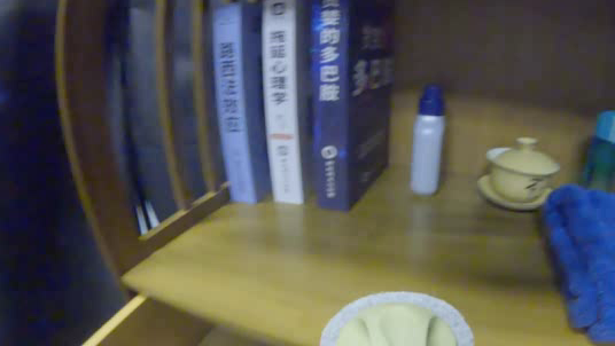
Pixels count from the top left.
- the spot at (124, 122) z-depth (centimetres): 65.0
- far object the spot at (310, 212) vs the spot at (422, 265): spot at (310, 212)
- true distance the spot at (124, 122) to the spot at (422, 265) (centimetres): 61.1
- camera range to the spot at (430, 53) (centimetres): 44.8
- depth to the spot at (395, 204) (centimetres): 40.0
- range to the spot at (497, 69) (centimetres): 41.4
